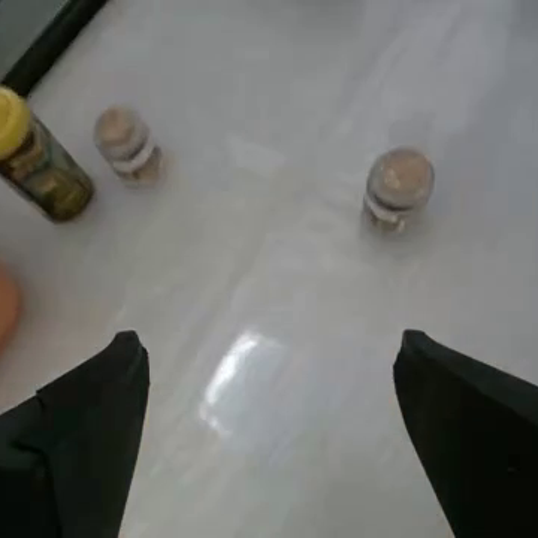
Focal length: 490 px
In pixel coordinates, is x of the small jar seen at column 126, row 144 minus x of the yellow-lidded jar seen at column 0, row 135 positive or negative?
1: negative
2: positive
2

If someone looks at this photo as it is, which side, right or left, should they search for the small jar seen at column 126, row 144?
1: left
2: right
1

